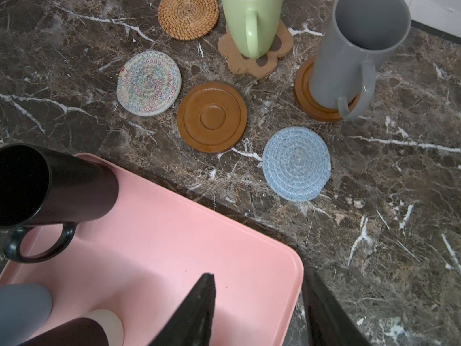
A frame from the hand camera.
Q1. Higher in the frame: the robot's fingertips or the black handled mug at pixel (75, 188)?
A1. The black handled mug at pixel (75, 188) is higher in the frame.

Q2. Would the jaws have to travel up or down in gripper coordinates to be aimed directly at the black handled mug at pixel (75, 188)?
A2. It's down in the gripper's frame.

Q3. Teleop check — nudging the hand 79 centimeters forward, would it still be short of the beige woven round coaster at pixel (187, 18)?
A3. no

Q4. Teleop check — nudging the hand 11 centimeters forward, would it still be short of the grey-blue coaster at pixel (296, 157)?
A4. yes

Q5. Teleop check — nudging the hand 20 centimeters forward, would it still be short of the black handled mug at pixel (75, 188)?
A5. no

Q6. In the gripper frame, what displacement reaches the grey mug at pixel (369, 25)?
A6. It's 14 centimeters right, 13 centimeters up and 22 centimeters forward in the gripper's frame.

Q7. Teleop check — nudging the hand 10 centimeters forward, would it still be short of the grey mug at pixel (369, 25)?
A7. yes

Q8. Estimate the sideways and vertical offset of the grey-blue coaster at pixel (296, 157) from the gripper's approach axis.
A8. Shift 6 centimeters right and 3 centimeters down.

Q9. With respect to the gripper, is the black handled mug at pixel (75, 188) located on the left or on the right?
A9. The answer is left.

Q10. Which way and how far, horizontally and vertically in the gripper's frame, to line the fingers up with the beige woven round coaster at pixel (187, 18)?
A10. You'd move 12 centimeters left and 16 centimeters up.

